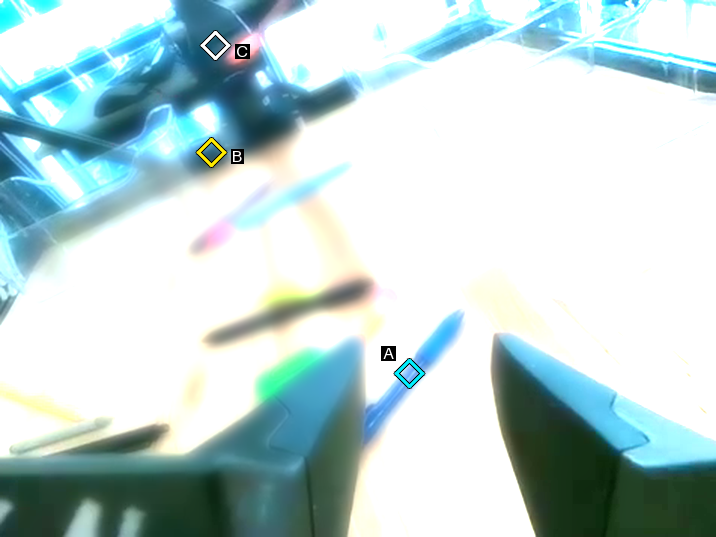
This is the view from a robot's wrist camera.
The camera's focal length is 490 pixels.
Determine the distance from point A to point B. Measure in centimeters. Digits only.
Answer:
55
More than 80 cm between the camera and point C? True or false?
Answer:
false
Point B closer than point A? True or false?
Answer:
false
